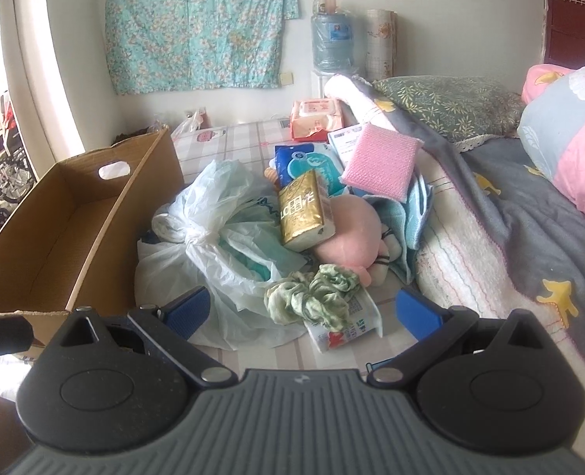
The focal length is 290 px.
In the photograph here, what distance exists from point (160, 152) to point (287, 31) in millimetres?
1666

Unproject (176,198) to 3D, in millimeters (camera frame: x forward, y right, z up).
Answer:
(344, -144, 48)

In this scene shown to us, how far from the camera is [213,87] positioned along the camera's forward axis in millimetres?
1802

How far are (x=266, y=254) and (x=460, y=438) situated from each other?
268 millimetres

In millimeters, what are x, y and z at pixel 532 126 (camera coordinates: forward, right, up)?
(388, 456, 207)

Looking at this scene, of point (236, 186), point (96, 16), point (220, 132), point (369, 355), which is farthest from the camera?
point (96, 16)

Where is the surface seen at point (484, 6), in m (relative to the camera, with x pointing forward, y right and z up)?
(1.265, 1.384, 1.660)

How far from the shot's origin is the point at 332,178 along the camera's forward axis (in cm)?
38.8

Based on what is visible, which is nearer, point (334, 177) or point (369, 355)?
point (369, 355)

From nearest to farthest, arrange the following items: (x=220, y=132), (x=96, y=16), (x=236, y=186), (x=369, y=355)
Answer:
(x=369, y=355) < (x=236, y=186) < (x=220, y=132) < (x=96, y=16)

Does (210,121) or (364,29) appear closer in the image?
(364,29)

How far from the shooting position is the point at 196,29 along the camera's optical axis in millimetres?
1509

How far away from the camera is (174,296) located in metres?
0.280

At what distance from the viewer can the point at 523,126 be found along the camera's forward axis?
0.421 metres

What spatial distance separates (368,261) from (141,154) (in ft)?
1.505

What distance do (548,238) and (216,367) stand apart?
0.424 meters

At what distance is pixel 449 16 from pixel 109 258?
227.8cm

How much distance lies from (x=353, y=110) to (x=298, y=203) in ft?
1.281

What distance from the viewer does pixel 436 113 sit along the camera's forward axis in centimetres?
50.7

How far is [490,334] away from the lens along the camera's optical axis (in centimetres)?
7.0

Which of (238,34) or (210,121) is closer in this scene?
(238,34)

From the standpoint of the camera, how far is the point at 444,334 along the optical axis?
0.237ft

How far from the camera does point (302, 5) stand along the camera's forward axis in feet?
4.759
